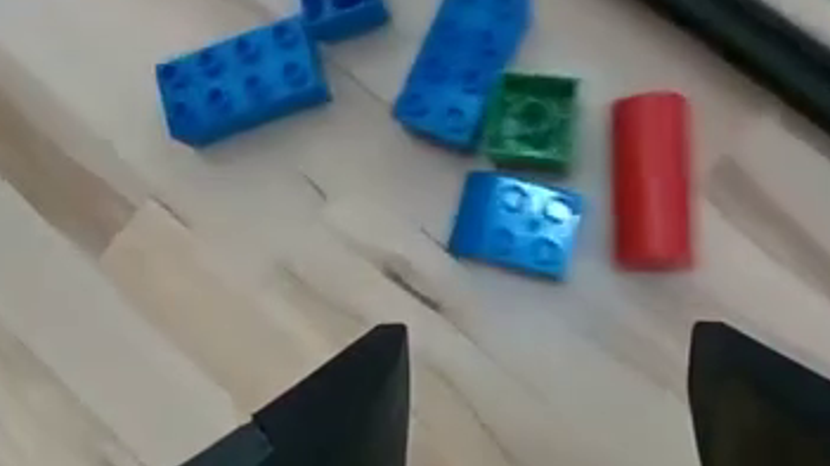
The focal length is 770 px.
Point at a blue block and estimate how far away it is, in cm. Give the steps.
Location: (247, 81)
Edge pixels: (164, 110), (315, 57)
Apparent size = sqrt((315 - 164)^2 + (110 - 57)^2) = 160 px
True size: about 6.4 cm
Depth = focal length * true size / apparent size = 770 * 6.4 / 160 = 30.8 cm
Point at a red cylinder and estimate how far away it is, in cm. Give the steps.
Location: (651, 117)
Edge pixels: (652, 93), (652, 268)
Apparent size = 268 - 93 = 175 px
True size: about 6.2 cm
Depth = focal length * true size / apparent size = 770 * 6.2 / 175 = 27.3 cm
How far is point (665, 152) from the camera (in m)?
0.267
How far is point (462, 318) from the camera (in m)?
0.296
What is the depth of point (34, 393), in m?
0.315
